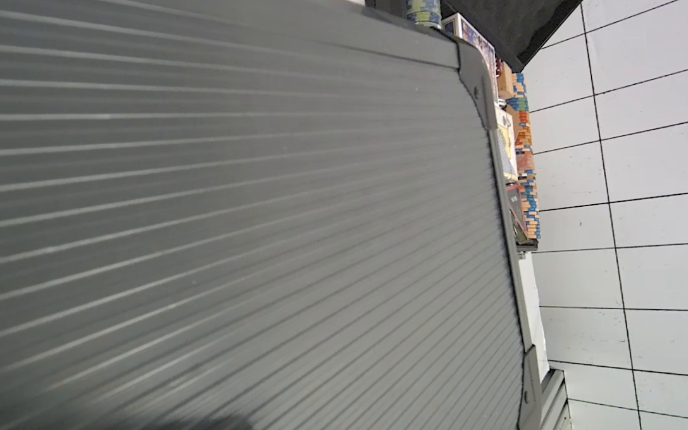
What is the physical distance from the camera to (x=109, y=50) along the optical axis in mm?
75

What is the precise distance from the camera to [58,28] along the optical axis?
0.223ft

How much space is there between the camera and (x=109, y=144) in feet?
0.241

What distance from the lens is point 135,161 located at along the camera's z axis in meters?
0.077

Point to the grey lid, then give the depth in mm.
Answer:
(113,173), 73 mm

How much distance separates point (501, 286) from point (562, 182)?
554 millimetres

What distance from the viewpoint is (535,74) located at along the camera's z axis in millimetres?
734

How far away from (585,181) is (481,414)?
0.604 m

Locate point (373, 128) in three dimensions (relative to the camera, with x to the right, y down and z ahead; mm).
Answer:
(9, -27, 149)

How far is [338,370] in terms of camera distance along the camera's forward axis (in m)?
0.119

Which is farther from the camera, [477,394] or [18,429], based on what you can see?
[477,394]

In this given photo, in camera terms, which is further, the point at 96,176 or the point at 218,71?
the point at 218,71

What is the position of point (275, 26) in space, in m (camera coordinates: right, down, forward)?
(-0.019, -0.048, 0.114)

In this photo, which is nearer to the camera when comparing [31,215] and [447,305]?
[31,215]

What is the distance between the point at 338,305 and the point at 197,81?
6.9cm

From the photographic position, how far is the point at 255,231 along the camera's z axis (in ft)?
0.329

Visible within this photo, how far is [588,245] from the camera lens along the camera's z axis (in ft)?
2.333

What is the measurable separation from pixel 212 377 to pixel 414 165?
112mm
